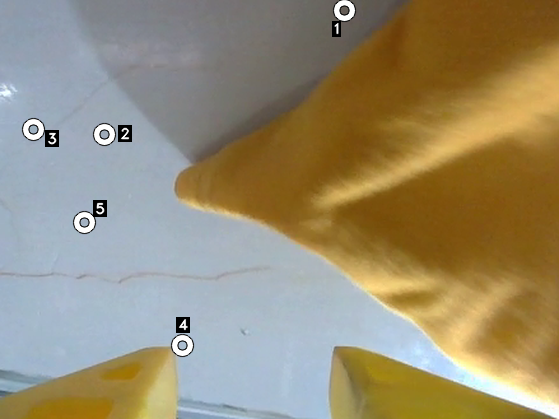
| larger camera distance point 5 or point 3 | Point 5 |
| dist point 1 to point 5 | 9.0 centimeters |
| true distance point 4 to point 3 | 9.2 centimeters |
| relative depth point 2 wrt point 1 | 2.5 centimeters |
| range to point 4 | 17.5 centimeters |
